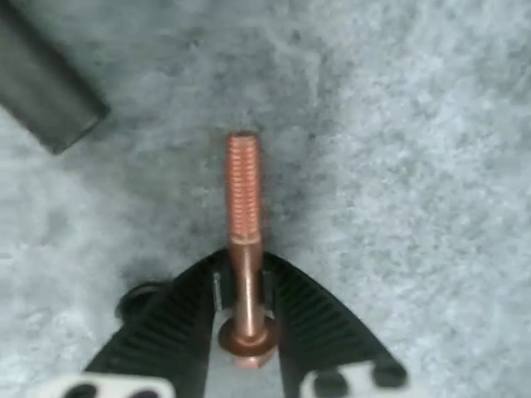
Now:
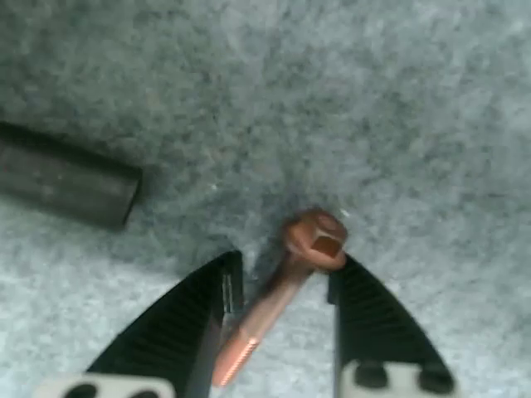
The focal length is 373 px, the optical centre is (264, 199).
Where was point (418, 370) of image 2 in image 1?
on the gripper
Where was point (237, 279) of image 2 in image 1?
on the gripper
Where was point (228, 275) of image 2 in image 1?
on the gripper
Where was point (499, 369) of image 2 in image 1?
out of view
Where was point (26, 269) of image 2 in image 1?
out of view
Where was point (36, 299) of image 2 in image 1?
out of view
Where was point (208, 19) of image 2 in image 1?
out of view
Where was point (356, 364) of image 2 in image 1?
on the gripper
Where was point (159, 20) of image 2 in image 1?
out of view
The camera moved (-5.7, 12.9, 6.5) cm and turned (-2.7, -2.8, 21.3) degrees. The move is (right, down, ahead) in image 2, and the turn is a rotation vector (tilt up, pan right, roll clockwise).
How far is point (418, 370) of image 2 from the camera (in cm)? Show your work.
Match in image 1: it moves with the camera, so can't triangulate
Estimated depth ≈ 7.7 cm
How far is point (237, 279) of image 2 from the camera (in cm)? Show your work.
Match in image 1: it moves with the camera, so can't triangulate
Estimated depth ≈ 11.7 cm
